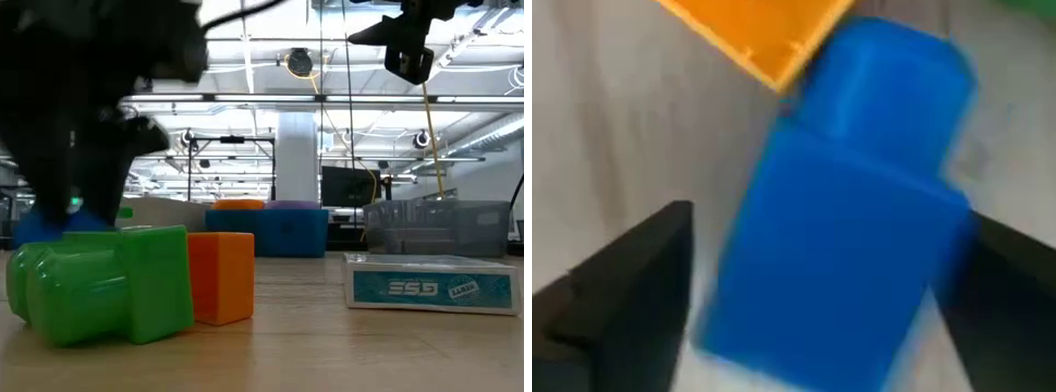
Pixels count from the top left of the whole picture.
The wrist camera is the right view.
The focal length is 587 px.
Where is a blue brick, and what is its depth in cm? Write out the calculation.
Location: (838, 228)
Endpoints: (788, 384), (931, 34)
Span in the image = √((931 - 788)² + (384 - 34)²) = 378 px
Real span ≈ 5.6 cm
Distance from the camera = focal length × real span / span in the image = 587 × 5.6 / 378 = 8.7 cm
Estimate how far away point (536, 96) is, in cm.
11.3
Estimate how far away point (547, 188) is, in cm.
11.6
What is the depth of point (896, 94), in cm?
8.4
